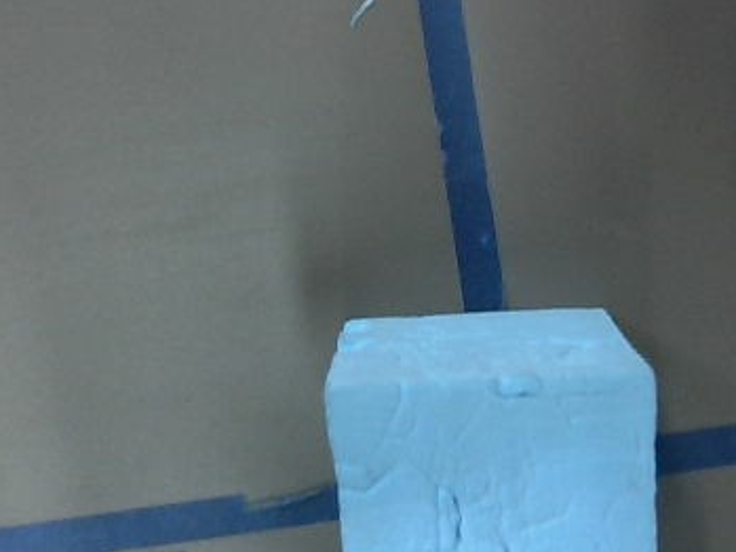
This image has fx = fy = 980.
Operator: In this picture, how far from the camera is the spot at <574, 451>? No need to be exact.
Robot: 17 cm
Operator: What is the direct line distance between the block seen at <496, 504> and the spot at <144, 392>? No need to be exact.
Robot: 10 cm
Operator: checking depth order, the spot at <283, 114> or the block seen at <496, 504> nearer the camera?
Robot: the block seen at <496, 504>
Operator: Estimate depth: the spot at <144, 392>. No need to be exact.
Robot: 23 cm
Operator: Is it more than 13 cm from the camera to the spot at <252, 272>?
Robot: yes
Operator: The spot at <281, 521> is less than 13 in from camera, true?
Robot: yes
